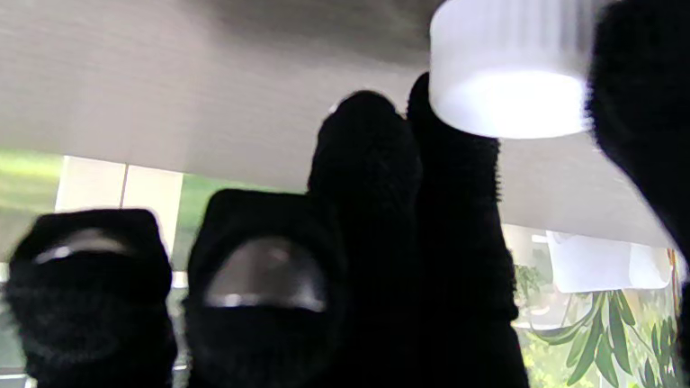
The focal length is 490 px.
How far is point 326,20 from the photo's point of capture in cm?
8.8

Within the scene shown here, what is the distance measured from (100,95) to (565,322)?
60.0cm

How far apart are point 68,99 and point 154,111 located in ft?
0.100

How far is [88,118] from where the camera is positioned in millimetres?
198

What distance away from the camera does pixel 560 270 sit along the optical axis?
60.2 cm

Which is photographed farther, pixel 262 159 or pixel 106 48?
pixel 262 159

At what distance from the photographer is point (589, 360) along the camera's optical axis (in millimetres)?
640

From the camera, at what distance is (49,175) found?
0.335 metres

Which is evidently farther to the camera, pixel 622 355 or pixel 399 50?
pixel 622 355

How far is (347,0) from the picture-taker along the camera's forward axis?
0.265ft

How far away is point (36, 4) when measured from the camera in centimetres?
9.1

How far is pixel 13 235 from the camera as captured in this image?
1.073 feet

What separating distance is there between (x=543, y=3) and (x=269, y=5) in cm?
4.4

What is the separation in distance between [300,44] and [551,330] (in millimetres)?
589

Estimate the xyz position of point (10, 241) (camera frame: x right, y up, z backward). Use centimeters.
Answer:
(-23.0, -3.3, -32.6)

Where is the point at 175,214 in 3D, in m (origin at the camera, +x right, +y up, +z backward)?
(-0.132, -0.016, -0.379)

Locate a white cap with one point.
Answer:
(512, 55)
